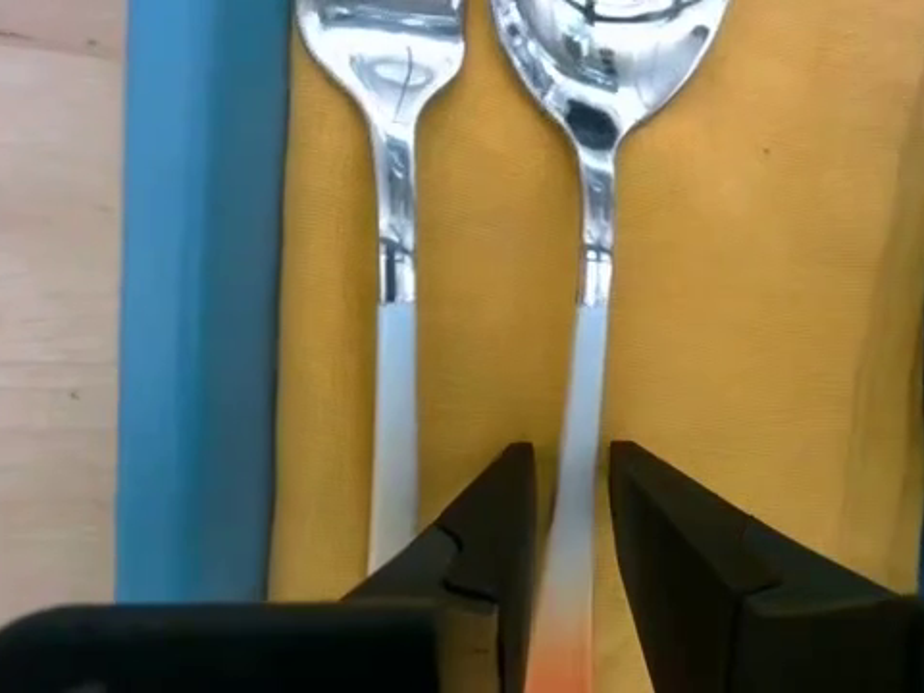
Prompt: Relative to the gripper's current aim, how far over and up or down is the shiny spoon at (607,54)? Roughly is fine.
Response: 6 millimetres to the right; 66 millimetres up

Prompt: How far are you from the yellow napkin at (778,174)? Measure from the fingertips. Roughly is fine.
Response: Approximately 64 millimetres

Prompt: Along the gripper's axis, how far is the shiny spoon at (607,54) ahead of the jaws? Roughly is fine.
Response: Approximately 14 millimetres

